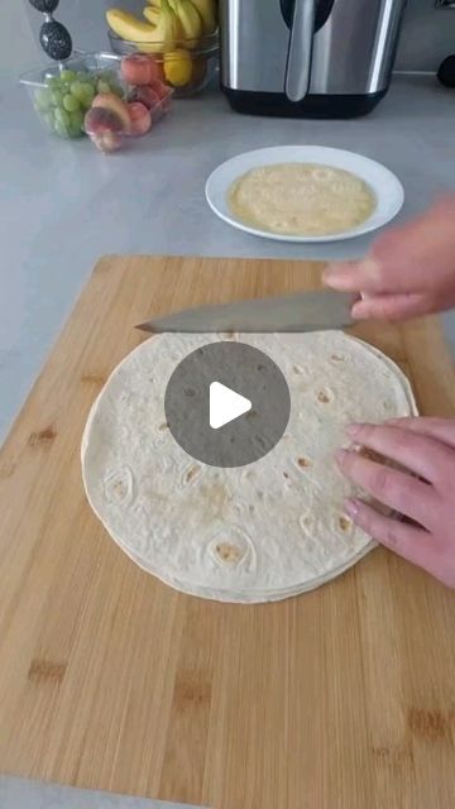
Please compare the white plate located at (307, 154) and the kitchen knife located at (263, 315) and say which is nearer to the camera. the kitchen knife
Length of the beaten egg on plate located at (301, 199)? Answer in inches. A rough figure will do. 7 in
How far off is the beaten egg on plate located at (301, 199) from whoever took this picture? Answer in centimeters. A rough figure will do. 95 cm
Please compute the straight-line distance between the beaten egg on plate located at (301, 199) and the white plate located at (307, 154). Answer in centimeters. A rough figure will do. 11 cm
